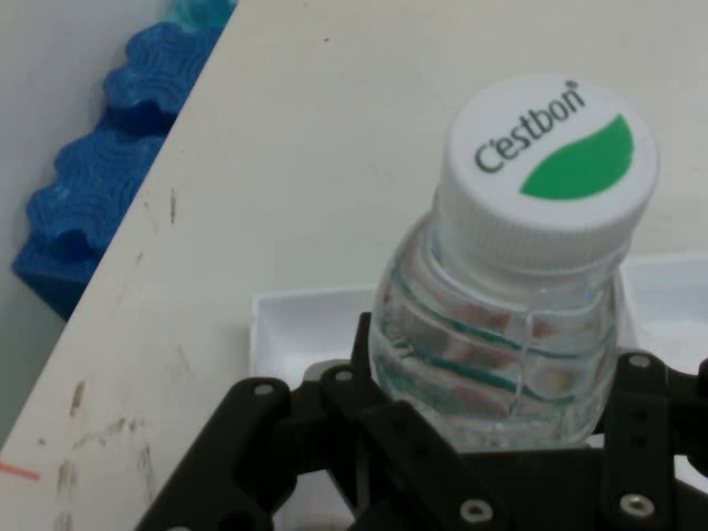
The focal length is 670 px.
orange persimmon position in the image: not found
the spot at [689, 207] camera range: 45.6 cm
distance from camera to the spot at [108, 329]: 44.7 cm
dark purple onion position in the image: dark purple onion not found
nearer to lens (the spot at [410, 39] / the box wall located at [304, 321]): the box wall located at [304, 321]
